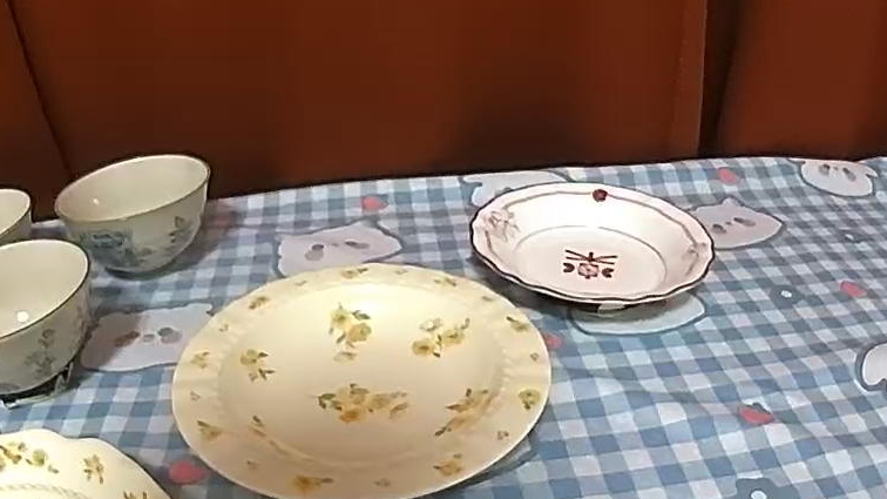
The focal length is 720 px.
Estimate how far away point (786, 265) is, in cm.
51.7
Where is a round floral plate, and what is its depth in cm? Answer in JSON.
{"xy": [360, 379], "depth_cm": 42.5}
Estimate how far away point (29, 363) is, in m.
0.39
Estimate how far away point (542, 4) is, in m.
0.57
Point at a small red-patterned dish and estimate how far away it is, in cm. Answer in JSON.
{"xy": [591, 245], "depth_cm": 54.1}
